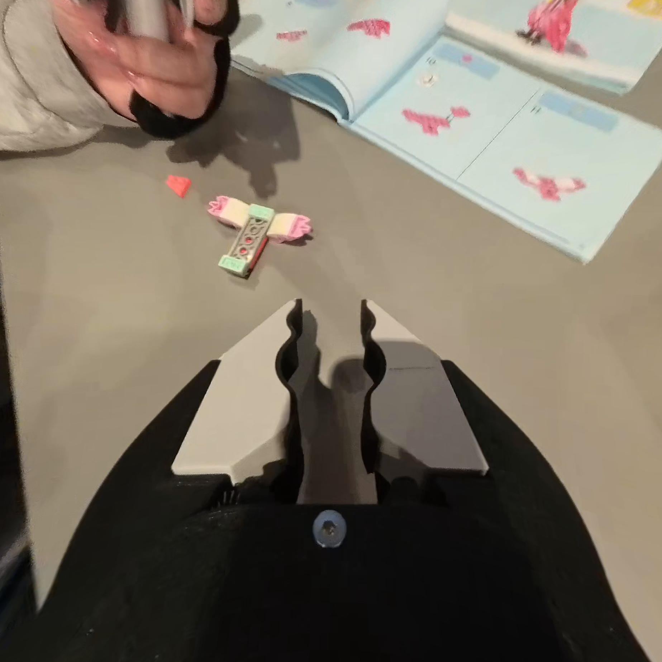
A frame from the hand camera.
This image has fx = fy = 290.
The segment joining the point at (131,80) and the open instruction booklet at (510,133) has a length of 25.1 cm.
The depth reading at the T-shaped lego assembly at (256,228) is 19.0 cm.
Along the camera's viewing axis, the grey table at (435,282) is 17.7 cm out.
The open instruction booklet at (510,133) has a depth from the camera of 20.7 cm.
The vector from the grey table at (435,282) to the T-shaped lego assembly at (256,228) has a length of 12.0 cm.
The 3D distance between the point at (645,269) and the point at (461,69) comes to 20.1 cm.
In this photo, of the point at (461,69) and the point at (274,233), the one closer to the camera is the point at (274,233).
